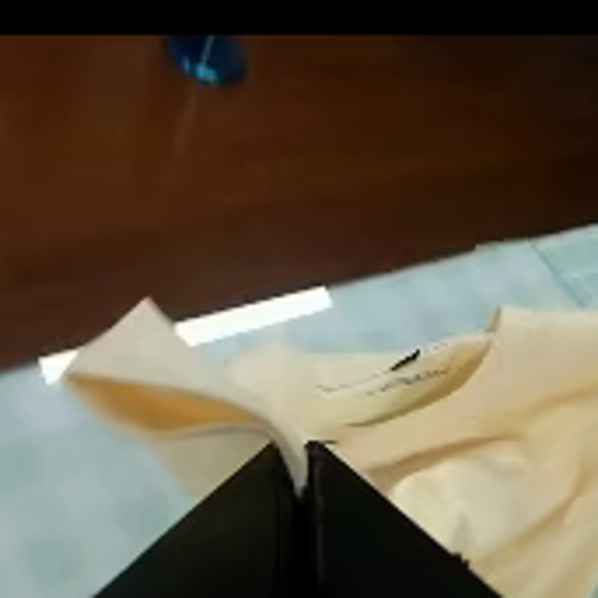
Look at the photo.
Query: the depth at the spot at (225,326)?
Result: about 79.9 cm
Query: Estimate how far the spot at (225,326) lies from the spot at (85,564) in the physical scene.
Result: about 26.8 cm
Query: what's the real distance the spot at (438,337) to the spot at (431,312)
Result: about 3.3 cm
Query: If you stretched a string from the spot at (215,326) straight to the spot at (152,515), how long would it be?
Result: about 20.5 cm
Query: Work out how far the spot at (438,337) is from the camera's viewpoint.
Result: about 89.6 cm
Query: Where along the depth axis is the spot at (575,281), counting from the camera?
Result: about 106.7 cm
